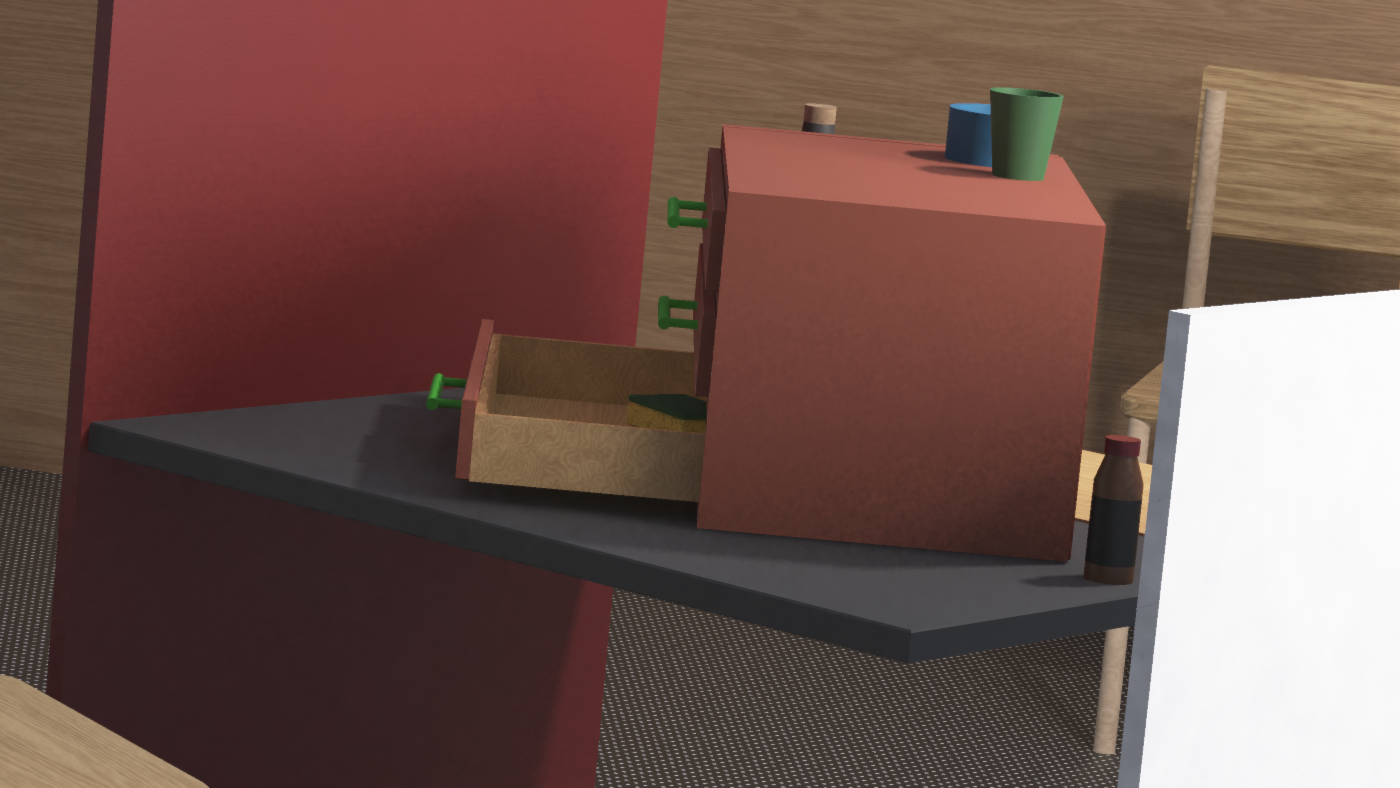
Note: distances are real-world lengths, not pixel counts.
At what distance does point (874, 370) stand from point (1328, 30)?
9.986 ft

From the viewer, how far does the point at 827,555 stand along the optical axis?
444.7 cm

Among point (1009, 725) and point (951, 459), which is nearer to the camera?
point (951, 459)

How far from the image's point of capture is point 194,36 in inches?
187.63

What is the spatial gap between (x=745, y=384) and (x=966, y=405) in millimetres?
189

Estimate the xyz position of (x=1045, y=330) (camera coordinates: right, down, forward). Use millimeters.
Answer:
(293, -54, 4475)

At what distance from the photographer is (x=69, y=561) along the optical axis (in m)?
4.763

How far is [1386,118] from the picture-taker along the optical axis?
6.910m

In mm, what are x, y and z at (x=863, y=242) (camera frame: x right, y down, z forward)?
(138, -128, 4462)

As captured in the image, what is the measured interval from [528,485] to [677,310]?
3.159 metres

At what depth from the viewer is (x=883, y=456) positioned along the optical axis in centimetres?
449.1

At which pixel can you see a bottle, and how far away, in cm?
(1115,513), 442.7 cm

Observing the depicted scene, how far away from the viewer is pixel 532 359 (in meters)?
4.966

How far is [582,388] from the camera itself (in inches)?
195.68

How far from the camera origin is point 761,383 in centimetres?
448.1

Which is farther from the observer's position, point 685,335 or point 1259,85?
point 685,335

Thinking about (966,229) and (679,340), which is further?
(679,340)

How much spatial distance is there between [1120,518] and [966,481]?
0.478 ft
